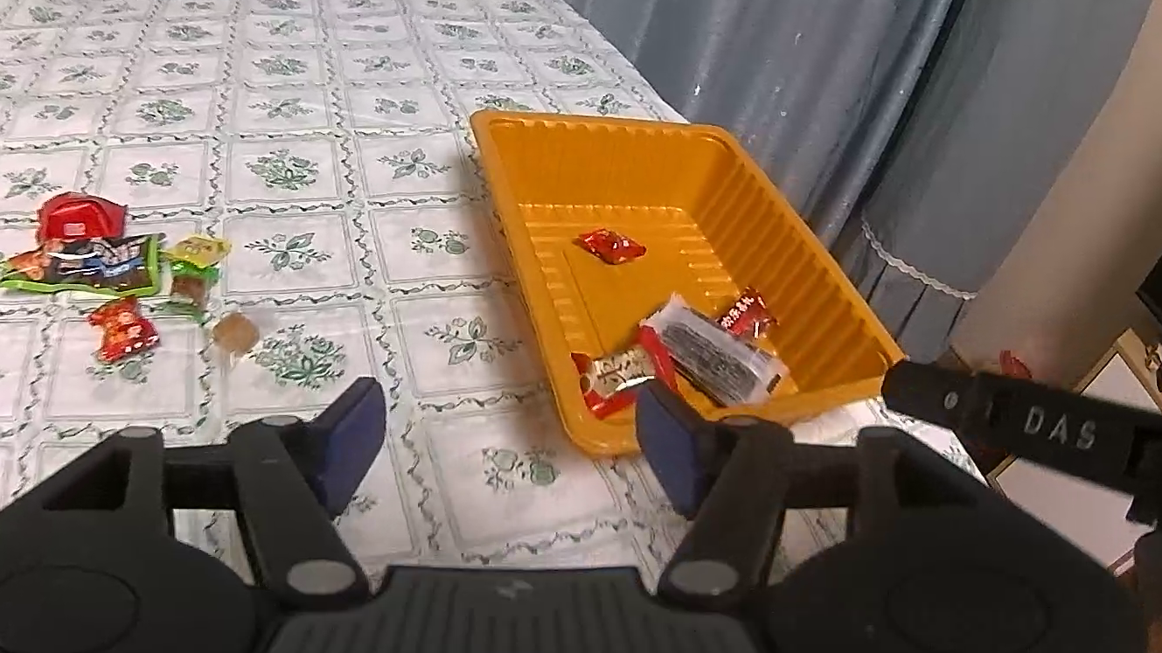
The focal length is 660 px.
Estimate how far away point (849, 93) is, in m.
1.264
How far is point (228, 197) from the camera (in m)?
0.425
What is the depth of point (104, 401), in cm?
28.3
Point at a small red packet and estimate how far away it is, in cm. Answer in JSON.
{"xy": [128, 332], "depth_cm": 30.5}
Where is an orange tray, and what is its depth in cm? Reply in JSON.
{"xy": [683, 190], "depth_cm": 51.1}
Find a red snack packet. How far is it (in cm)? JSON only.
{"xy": [615, 249], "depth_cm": 44.0}
